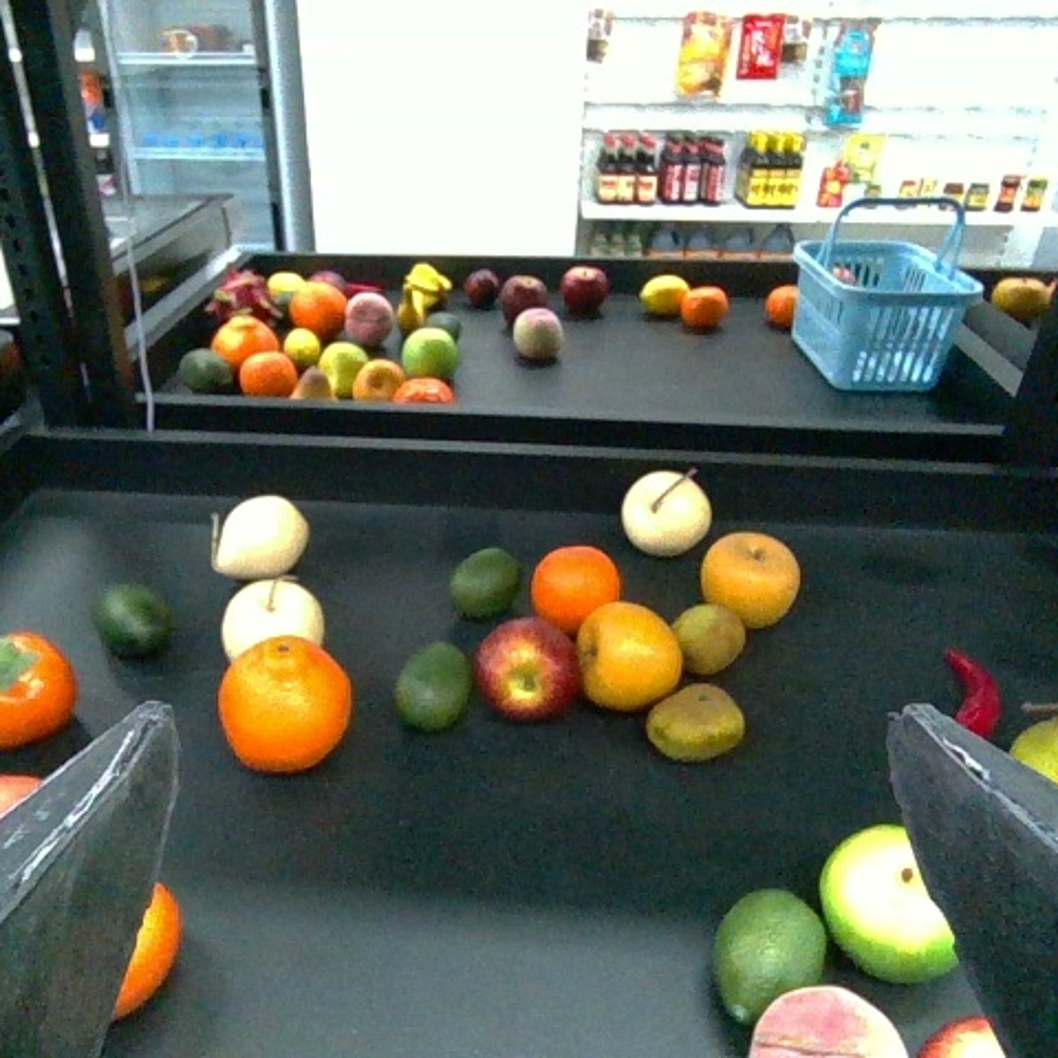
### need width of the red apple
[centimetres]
My estimate is 8.2 centimetres.

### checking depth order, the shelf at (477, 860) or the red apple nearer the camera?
That would be the shelf.

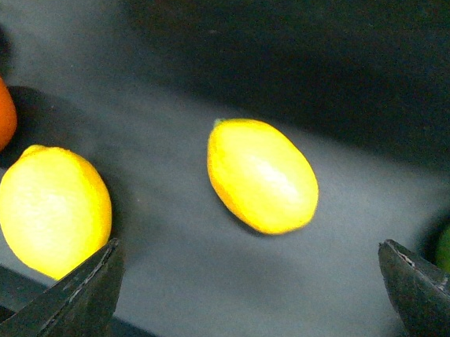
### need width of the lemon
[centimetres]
My estimate is 6.0 centimetres.

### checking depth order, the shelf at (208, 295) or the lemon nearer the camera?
That would be the lemon.

